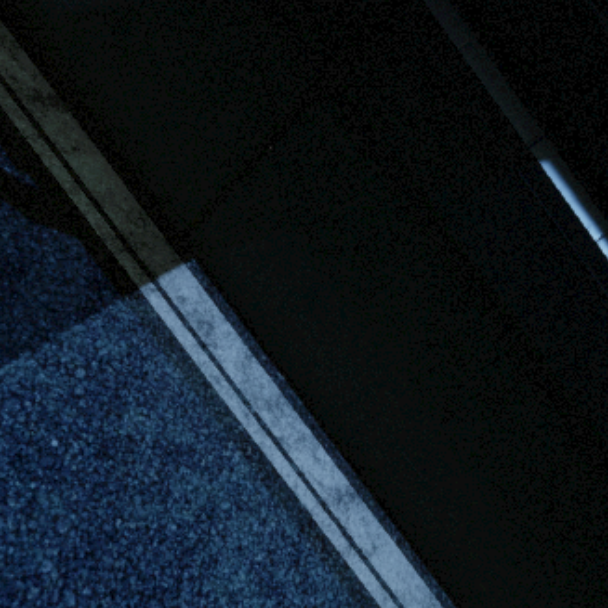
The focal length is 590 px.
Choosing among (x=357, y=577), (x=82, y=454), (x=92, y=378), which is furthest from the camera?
(x=357, y=577)

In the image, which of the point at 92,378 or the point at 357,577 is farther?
the point at 357,577

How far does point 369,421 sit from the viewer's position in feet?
19.7

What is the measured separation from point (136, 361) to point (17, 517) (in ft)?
5.80

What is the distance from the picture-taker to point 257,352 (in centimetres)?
623

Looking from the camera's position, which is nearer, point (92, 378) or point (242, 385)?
point (92, 378)

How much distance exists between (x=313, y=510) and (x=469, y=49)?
12.9ft

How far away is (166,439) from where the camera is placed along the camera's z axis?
16.2ft

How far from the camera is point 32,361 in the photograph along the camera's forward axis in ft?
14.5

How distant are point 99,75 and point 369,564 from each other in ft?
18.0

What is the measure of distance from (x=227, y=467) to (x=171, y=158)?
3013mm

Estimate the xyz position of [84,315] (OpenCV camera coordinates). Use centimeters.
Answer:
(-192, 9, 499)

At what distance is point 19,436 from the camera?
4056mm

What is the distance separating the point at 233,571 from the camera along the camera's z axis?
4.74 m

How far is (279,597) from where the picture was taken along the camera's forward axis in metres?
4.93

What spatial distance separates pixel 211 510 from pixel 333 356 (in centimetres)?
193

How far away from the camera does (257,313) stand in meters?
6.14

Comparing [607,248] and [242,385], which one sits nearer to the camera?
[607,248]

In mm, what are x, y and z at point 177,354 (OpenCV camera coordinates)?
(-1203, 480, 5488)

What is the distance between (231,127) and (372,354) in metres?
2.38

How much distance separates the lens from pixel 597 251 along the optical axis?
4.38m

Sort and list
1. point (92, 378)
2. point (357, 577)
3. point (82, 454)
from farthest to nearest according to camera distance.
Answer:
point (357, 577), point (92, 378), point (82, 454)

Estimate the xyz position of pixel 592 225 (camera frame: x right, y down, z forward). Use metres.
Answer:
(1.78, -0.44, 4.37)
